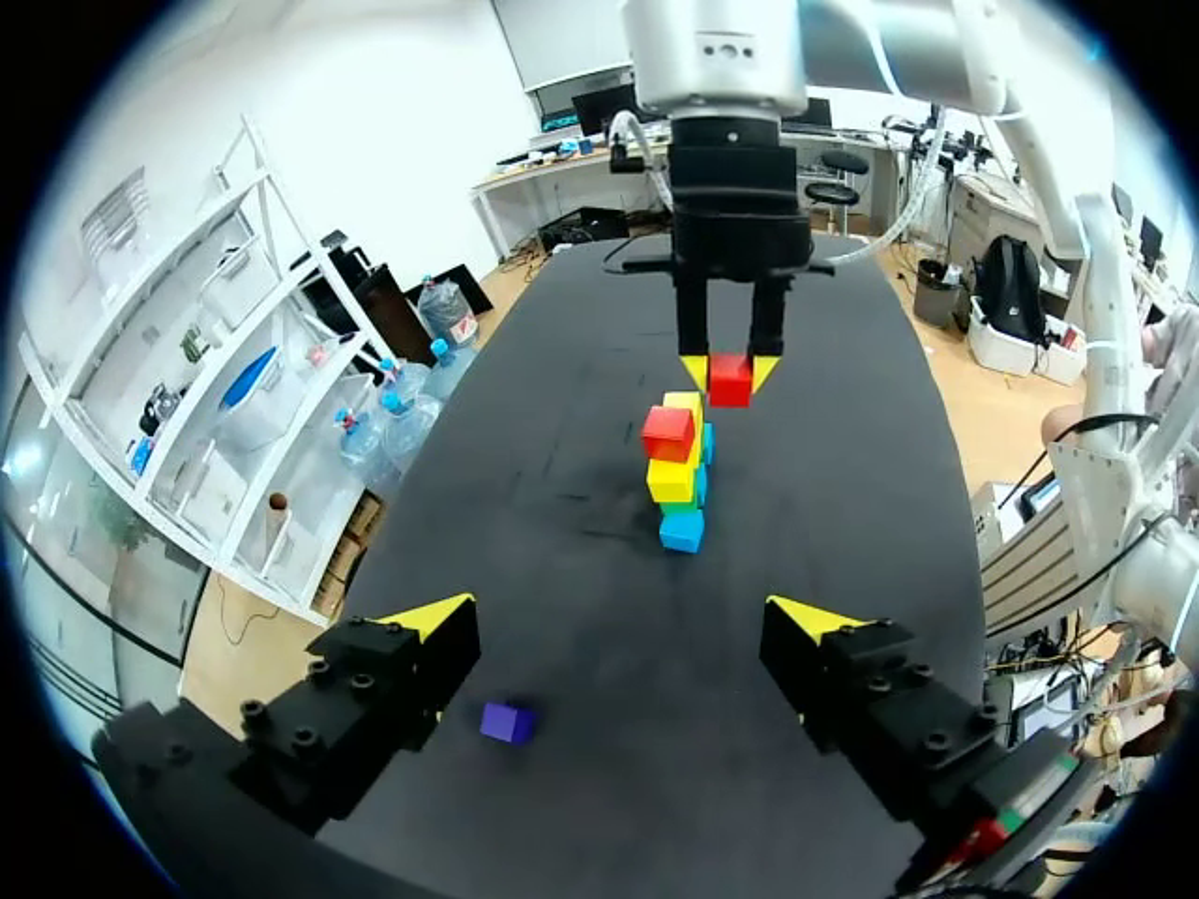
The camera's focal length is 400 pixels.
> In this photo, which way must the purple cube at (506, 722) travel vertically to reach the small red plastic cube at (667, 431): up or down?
up
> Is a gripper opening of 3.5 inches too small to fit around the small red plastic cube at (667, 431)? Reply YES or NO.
NO
